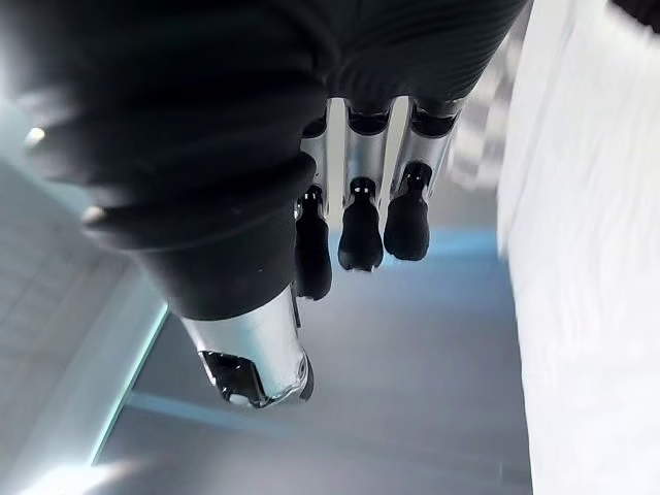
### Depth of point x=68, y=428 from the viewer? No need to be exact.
1377mm

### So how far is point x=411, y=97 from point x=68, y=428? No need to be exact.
1903mm

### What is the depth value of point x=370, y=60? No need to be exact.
83mm

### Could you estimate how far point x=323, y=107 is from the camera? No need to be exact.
68mm

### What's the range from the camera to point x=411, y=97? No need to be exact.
113mm

